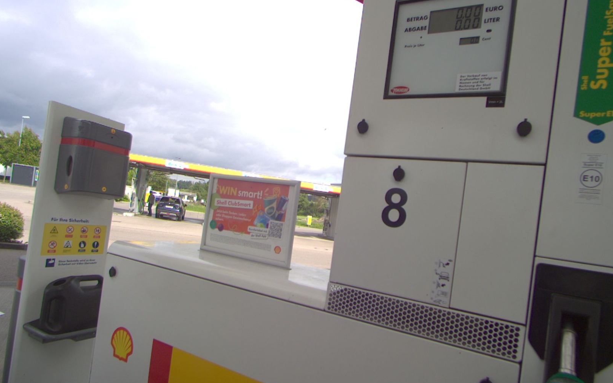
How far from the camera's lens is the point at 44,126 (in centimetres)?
190

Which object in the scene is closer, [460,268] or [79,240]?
[79,240]

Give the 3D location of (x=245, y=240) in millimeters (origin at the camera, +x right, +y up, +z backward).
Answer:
(-3066, -2391, -18778)

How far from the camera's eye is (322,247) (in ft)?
69.7

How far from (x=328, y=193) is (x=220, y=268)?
21.9 meters

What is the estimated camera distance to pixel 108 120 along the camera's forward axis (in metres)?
2.16

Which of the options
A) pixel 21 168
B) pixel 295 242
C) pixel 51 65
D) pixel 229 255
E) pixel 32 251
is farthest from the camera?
pixel 21 168

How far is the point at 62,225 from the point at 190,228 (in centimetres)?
752

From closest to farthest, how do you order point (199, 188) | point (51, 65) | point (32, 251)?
1. point (199, 188)
2. point (51, 65)
3. point (32, 251)

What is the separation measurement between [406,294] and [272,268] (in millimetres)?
4046

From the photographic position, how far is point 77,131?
189 cm

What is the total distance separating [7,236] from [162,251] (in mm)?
4283

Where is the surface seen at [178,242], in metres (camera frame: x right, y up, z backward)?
(-5.03, -1.93, -14.55)

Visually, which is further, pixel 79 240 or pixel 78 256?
pixel 79 240

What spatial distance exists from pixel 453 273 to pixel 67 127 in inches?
717

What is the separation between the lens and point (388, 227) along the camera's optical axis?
86.6ft

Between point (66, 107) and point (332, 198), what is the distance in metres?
28.3

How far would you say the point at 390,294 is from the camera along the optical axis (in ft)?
29.6

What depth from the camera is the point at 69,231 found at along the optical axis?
13160 millimetres

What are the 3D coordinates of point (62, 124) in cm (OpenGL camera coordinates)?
(-121, 32, -184)

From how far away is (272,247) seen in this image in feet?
57.5

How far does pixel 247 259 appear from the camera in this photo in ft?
41.4

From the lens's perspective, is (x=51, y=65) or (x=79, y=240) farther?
(x=79, y=240)
